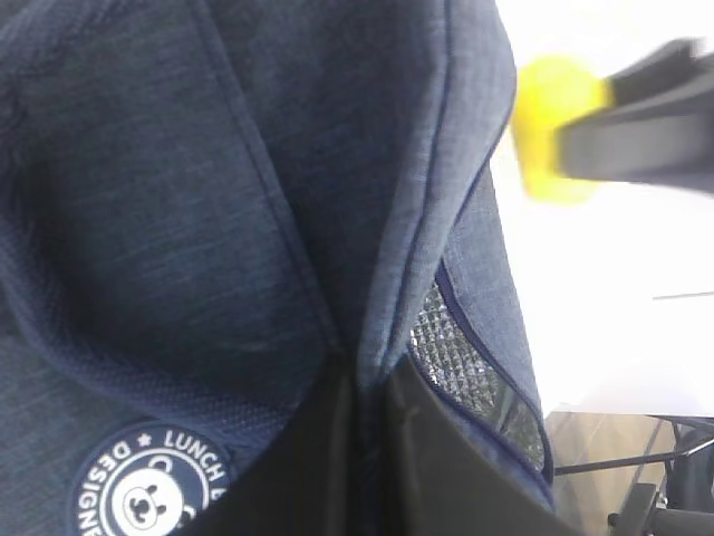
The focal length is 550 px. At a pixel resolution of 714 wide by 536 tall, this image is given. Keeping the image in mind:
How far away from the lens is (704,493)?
187.3cm

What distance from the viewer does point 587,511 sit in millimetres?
2315

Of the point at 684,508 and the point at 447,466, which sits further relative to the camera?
the point at 684,508

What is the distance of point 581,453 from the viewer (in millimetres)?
2337

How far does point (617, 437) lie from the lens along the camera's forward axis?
2.625 metres

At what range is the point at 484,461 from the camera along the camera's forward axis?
0.256 feet

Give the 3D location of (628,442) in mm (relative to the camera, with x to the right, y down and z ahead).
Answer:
(1325, 942, 2707)

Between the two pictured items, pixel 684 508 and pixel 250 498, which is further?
pixel 684 508

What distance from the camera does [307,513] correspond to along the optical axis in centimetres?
6.4

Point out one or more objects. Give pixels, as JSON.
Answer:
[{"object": "round white badge", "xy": [151, 491]}]

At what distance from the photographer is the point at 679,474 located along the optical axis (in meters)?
1.920

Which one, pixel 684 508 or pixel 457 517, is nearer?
pixel 457 517

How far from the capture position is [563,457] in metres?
2.223

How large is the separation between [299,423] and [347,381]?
1.7 centimetres

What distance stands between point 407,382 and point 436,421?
0.014 metres

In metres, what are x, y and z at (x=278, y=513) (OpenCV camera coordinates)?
(-0.009, 0.031, 0.065)

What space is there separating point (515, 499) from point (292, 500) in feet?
0.090
